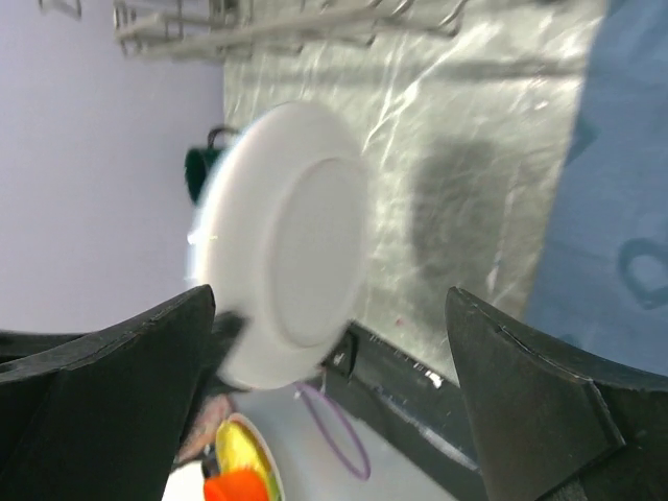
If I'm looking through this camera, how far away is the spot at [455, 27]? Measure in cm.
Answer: 33.3 centimeters.
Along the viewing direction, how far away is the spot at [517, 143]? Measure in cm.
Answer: 30.9 centimeters.
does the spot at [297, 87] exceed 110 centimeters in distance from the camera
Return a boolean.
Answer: False
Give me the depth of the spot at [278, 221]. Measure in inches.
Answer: 9.3 inches.
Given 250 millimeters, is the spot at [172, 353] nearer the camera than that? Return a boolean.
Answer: True
